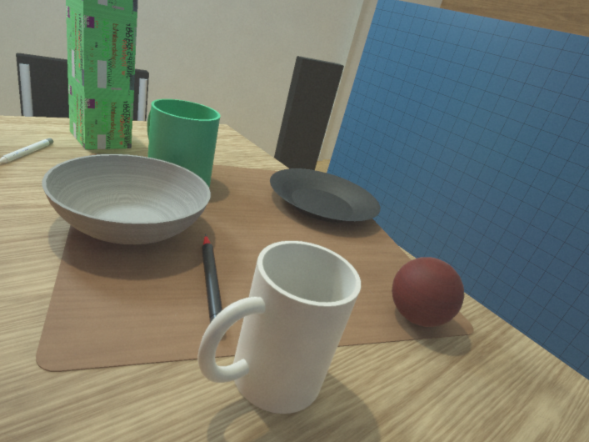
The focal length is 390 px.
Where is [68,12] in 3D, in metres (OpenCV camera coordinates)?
(-0.294, -0.272, 0.518)

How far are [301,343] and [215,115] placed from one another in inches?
14.65

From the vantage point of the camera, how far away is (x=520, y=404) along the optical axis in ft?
1.07

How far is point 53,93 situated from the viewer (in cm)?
139.6

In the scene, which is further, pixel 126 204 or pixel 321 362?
pixel 126 204

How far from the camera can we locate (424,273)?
0.36 metres

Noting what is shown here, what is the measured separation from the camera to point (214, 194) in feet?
1.74

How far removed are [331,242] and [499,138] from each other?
0.47 m

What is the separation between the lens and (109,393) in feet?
0.82

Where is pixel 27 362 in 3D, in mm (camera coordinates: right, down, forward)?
(-174, 92, 256)

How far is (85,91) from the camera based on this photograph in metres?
0.52

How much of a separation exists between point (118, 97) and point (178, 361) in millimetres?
416

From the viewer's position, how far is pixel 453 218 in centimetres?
84.3

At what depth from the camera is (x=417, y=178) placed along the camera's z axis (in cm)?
89.9

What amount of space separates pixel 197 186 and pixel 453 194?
1.950 ft

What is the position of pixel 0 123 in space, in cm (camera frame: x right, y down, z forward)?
(-42.0, -13.9, 56.7)

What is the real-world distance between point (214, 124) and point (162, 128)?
6.1 cm

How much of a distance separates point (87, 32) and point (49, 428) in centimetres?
45.6

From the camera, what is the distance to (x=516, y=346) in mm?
397
